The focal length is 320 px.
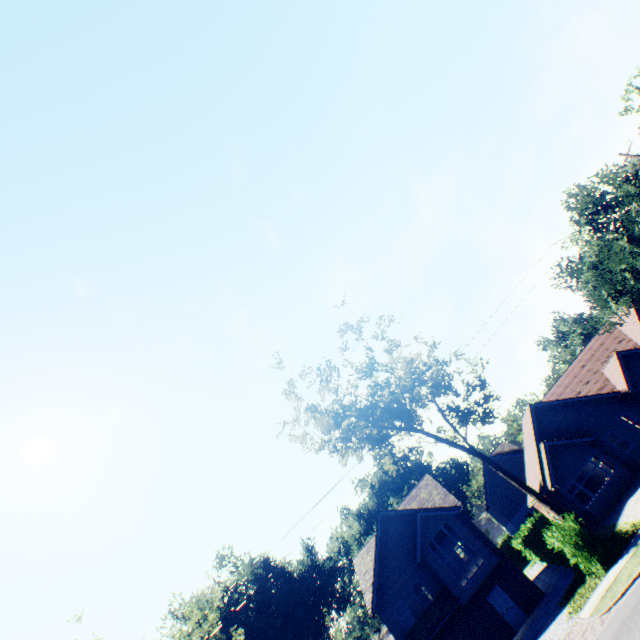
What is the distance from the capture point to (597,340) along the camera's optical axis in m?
33.3

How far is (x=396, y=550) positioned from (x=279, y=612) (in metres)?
33.2

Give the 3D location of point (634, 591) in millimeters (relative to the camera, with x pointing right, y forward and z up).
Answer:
(11694, 11898, -10095)

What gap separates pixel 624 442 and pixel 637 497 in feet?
58.0

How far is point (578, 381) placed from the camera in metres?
30.9

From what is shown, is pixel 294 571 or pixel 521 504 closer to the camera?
pixel 521 504

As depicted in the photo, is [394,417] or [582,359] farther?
[582,359]

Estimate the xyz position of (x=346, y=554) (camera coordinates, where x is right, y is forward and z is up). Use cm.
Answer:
(658, 7950, -5826)

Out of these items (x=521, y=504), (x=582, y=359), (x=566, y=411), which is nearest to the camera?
(x=566, y=411)

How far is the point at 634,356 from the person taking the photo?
26.7 m

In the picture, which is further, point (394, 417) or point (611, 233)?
point (611, 233)

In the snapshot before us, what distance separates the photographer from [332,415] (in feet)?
77.2

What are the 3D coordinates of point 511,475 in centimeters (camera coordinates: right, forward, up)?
(1173, 1959, -952)

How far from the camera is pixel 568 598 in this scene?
17.4 meters

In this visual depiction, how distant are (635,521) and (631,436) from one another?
11.2 metres

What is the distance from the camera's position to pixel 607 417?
26125mm

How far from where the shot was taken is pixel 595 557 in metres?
15.5

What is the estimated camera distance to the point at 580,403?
27328mm

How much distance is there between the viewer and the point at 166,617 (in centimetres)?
4231

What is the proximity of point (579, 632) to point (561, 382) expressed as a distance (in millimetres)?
24555

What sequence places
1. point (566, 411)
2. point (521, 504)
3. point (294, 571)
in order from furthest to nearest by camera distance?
point (294, 571) > point (521, 504) > point (566, 411)

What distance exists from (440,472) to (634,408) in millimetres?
50937

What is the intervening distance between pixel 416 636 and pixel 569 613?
39.8ft
